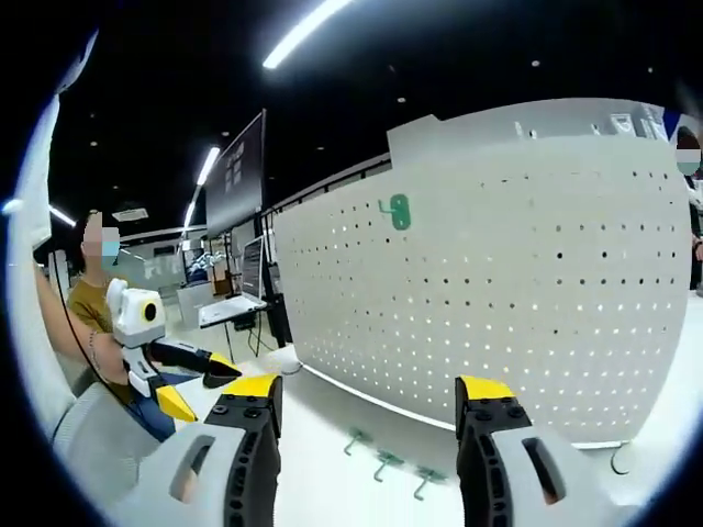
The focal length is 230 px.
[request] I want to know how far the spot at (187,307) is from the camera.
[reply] 320 centimeters
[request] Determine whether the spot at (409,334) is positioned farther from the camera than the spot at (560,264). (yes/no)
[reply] yes
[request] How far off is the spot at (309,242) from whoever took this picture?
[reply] 42 centimeters
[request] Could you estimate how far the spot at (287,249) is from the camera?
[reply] 48 centimeters
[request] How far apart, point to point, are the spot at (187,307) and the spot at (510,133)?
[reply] 543 centimeters
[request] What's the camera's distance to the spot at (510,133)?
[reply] 190 centimeters
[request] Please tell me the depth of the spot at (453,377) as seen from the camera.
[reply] 26 centimeters
